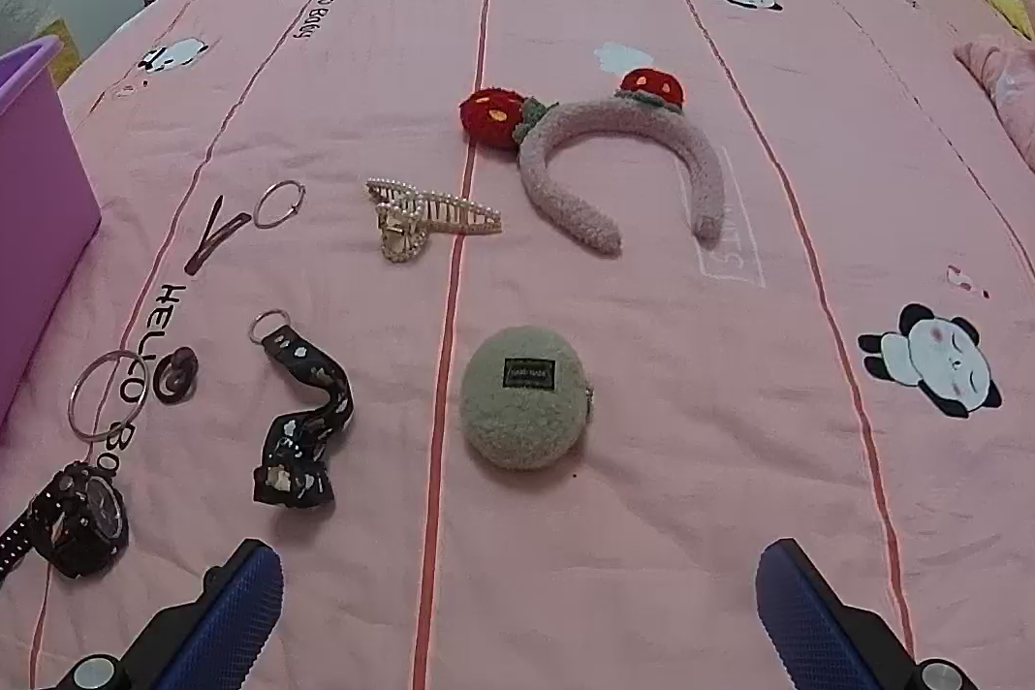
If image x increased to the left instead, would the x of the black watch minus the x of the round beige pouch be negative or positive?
positive
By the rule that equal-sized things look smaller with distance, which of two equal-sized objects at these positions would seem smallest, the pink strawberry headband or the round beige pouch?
the pink strawberry headband
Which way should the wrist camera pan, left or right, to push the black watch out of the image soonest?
right
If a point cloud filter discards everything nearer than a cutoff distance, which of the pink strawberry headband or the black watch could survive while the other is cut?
the pink strawberry headband
